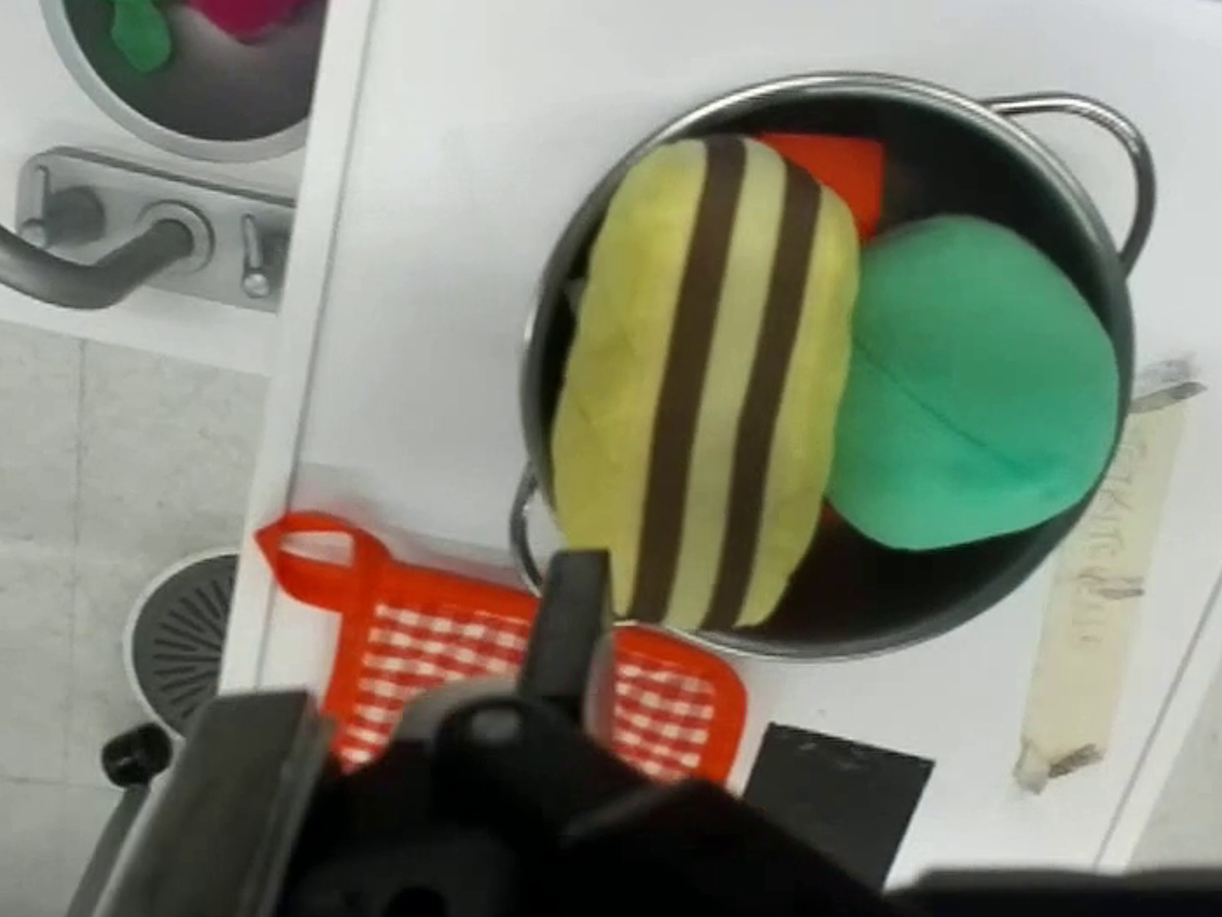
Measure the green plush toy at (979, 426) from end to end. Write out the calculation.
Real size ~ 6.2 cm
Opposite edges: (961, 546), (1011, 231)
Apparent size = sqrt((1011 - 961)**2 + (546 - 231)**2) = 319 px
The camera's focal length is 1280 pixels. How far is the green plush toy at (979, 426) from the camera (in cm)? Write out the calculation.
Depth = focal length * real size / apparent size = 1280 * 6.2 / 319 = 24.9 cm
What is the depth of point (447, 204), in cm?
28.9
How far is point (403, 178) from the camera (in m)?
0.29
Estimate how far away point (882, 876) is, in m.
0.35
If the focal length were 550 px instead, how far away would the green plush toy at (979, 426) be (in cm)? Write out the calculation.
Depth = focal length * real size / apparent size = 550 * 6.2 / 319 = 10.7 cm
